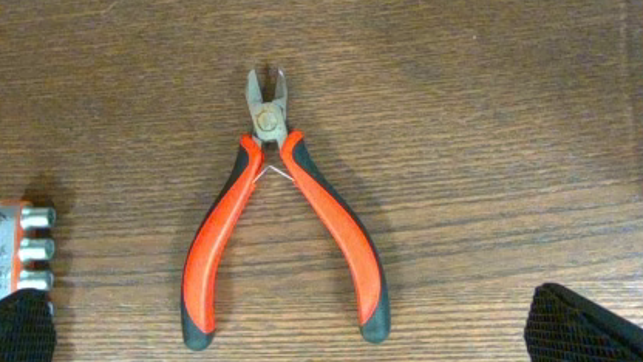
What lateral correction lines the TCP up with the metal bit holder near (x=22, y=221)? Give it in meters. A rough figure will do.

left by 0.11 meters

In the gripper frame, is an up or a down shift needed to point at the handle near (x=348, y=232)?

down

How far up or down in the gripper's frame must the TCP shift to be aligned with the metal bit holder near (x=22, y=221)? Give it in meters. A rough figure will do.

down by 0.05 meters

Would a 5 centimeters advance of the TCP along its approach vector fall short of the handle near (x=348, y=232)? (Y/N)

Y

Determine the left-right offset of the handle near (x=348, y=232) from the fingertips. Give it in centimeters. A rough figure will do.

right by 2 centimeters

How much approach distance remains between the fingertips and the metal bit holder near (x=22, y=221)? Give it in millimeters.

~92 millimeters

